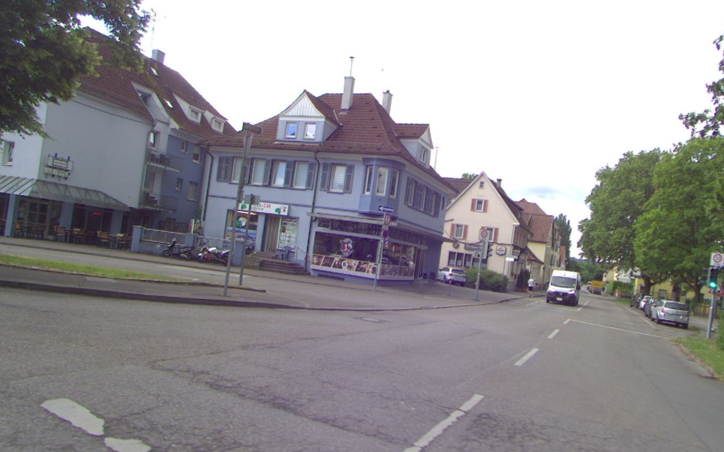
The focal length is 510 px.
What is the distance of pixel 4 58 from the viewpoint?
45.5ft

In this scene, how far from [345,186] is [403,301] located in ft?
35.3

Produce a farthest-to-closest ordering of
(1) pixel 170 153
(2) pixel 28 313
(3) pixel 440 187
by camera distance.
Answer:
(1) pixel 170 153 → (3) pixel 440 187 → (2) pixel 28 313

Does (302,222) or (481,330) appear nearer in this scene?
(481,330)

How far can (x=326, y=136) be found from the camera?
104ft

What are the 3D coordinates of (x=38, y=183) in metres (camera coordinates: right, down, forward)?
(-18.27, -2.27, 30.67)

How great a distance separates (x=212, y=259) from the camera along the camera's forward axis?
28.5 metres

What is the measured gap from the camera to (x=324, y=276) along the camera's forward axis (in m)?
30.4

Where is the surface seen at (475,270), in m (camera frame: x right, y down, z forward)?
(10.10, 3.80, 44.59)

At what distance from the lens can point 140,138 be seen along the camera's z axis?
35593 mm

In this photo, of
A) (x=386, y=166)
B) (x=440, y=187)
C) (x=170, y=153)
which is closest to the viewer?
(x=386, y=166)

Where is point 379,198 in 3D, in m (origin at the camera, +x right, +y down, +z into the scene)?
(1.00, -1.49, 28.93)

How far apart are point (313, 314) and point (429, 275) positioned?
81.0 ft

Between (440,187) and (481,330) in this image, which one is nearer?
(481,330)

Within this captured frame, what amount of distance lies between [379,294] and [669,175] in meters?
46.0

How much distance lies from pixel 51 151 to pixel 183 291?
2333 cm

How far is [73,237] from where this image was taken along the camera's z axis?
101 ft

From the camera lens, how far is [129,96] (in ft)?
120

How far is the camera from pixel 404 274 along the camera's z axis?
31.8m

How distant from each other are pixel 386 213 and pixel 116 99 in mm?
20032

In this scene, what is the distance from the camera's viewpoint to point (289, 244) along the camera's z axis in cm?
3179

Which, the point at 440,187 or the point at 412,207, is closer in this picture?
the point at 412,207

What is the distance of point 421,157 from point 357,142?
5186 millimetres
